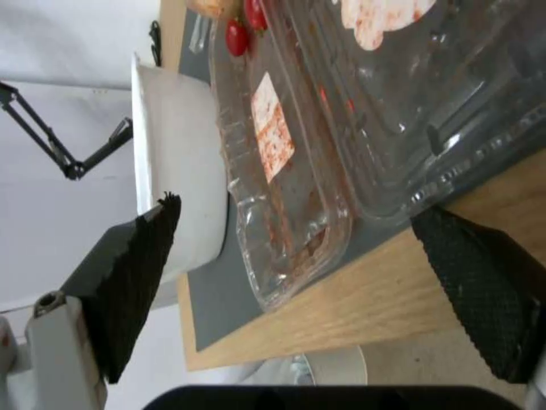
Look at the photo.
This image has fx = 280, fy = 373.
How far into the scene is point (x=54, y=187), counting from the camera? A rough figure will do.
103 centimetres

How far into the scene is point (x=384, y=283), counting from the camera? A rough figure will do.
14 centimetres

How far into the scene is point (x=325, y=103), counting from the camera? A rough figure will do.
16 centimetres

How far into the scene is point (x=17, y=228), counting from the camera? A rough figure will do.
93 centimetres

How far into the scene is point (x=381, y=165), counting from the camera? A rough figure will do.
14 centimetres

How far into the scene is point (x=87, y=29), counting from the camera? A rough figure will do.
74 centimetres

